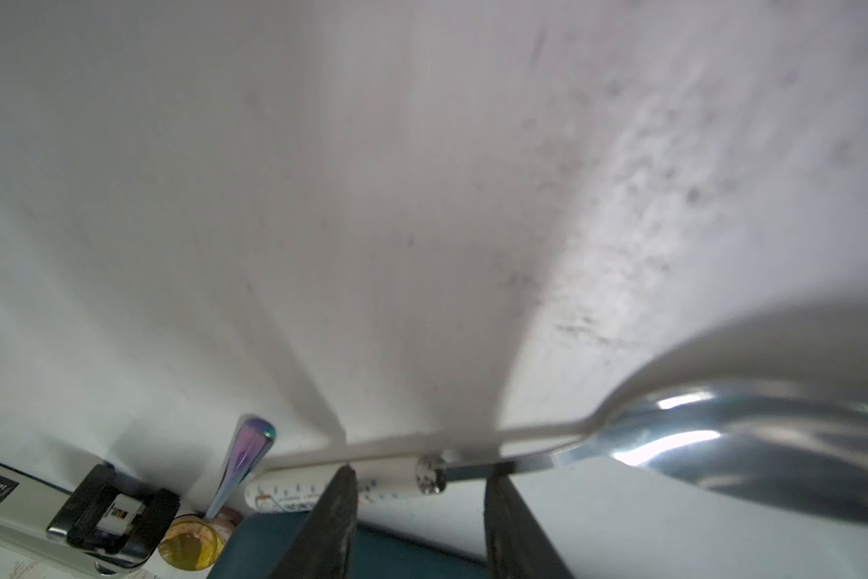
Which side of the fingers is the white-handled metal spoon at (736, 442) on, and how far over? Roughly is fine. Write numbers in words. Right by two inches.
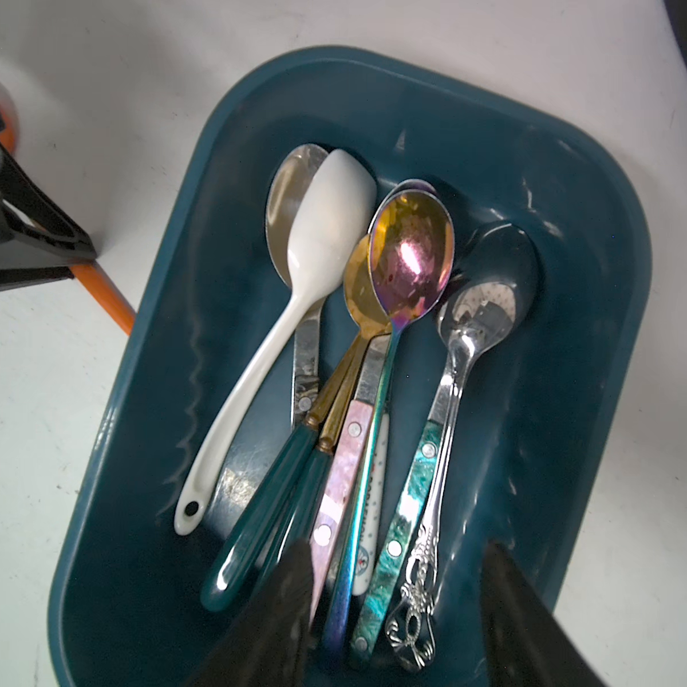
Which side of the fingers is the storage box at (168, 380) on, and how far over? Roughly is fine. Write numbers in words. Left by three inches.
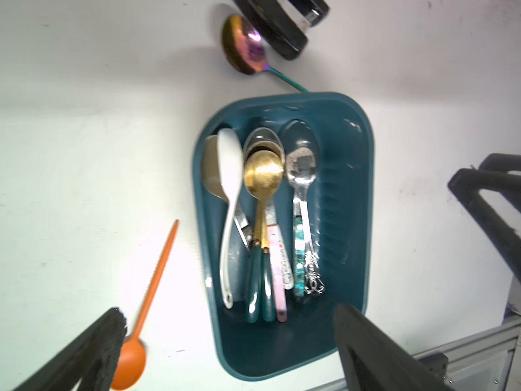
Which side of the fingers is the teal storage box at (345, 202) on, and how far over? Roughly is fine. Write numbers in words. Right by five inches.
